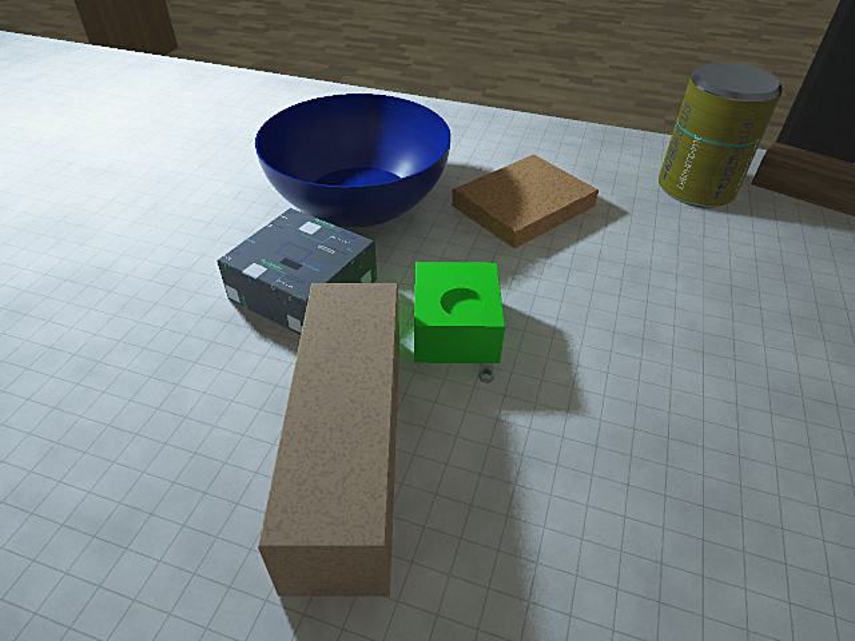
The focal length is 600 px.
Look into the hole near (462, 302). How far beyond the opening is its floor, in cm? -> 0.6 cm.
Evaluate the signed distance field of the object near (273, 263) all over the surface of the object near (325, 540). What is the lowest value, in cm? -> 0.5 cm.
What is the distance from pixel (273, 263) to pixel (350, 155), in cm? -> 21.4 cm.
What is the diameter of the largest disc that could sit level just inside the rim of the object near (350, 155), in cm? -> 16.7 cm.
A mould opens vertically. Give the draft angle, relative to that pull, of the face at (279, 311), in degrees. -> 0°.
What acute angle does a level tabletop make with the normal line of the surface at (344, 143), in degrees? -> 38°.
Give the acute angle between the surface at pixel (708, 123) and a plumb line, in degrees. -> 0°.
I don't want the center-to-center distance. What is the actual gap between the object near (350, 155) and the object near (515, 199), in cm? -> 1.7 cm.
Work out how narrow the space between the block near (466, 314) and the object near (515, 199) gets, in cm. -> 6.8 cm.
